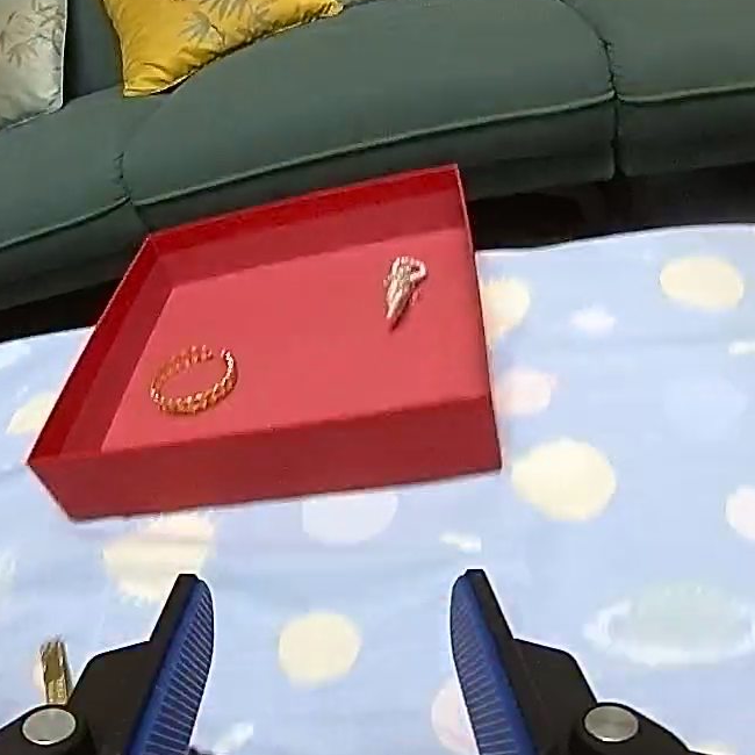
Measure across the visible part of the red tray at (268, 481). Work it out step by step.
Physical size ≈ 25.0 cm
Edge pixels: (71, 372), (482, 319)
Size in pixels = √((482 - 71)² + (372 - 319)²) = 414 px
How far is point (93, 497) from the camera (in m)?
0.364
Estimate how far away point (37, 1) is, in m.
1.244
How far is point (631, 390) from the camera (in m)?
0.334
